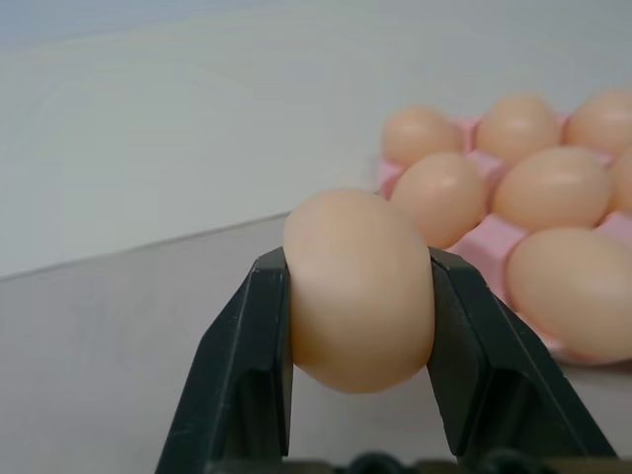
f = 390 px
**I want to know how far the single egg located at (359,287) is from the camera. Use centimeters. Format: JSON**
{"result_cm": 7.5}

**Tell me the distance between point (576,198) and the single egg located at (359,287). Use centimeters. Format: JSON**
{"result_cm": 12.0}

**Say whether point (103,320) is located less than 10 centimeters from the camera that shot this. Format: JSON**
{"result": false}

